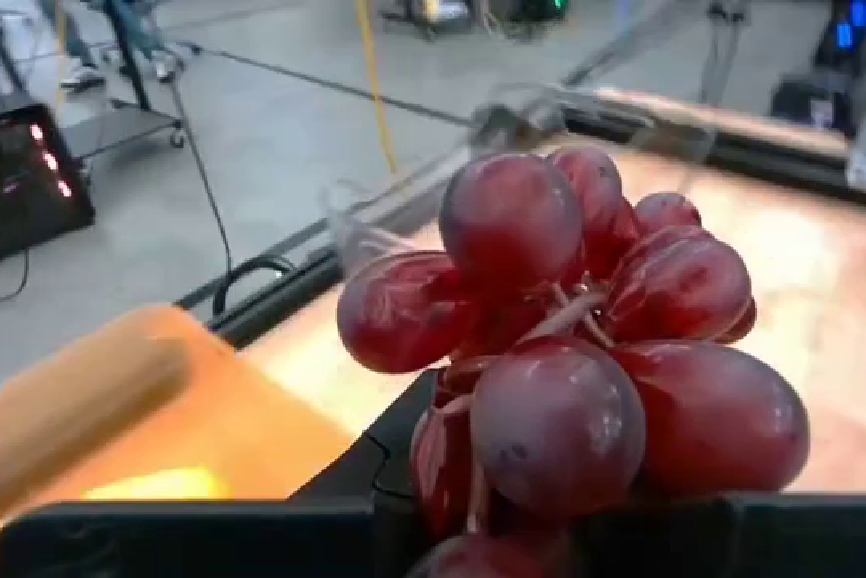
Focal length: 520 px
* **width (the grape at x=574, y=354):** 0.02m.
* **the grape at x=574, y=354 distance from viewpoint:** 0.06m.
